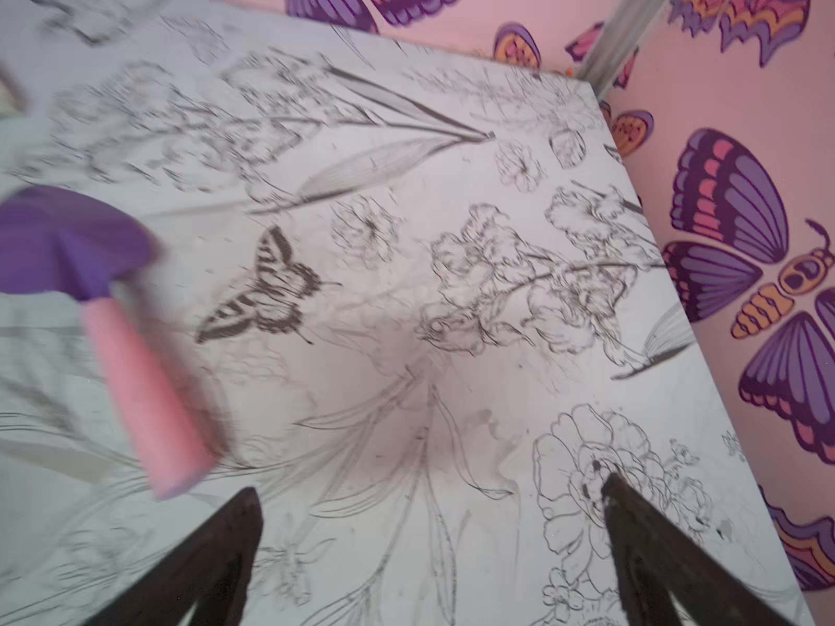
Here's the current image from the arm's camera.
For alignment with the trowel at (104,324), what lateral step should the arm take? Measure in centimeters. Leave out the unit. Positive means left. 17.1
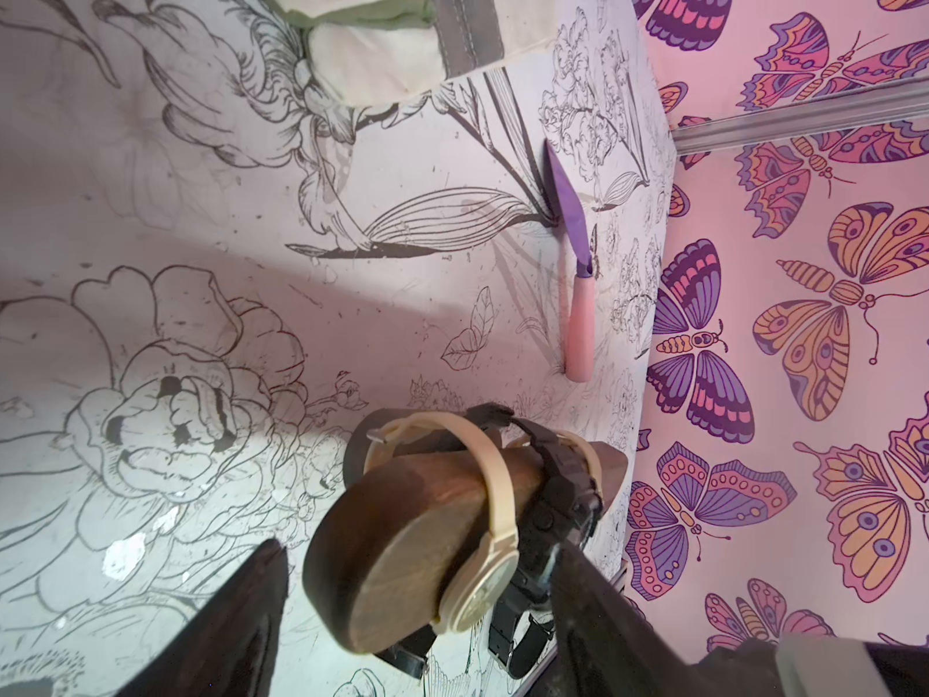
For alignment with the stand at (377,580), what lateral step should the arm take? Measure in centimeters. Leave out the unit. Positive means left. 1.1
